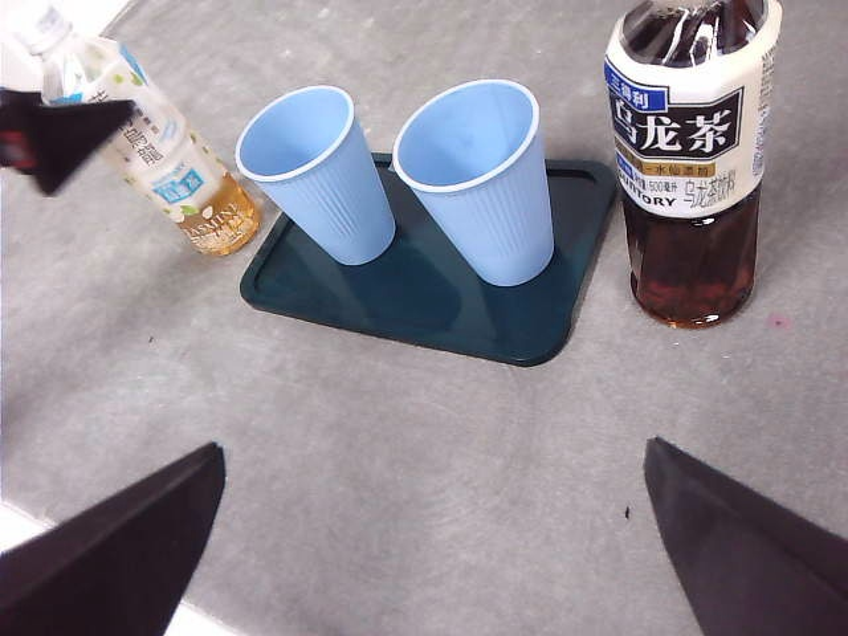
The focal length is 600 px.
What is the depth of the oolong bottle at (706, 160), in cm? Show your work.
Actual size ≈ 6.0 cm
Opposite edges: (615, 151), (763, 167)
Size in pixels = √((763 − 615)² + (167 − 151)²) = 149 px
Distance = focal length × actual size / size in pixels = 600 × 6.0 / 149 = 24.2 cm
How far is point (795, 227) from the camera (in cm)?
34.9
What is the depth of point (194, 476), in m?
0.108
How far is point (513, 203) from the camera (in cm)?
32.3
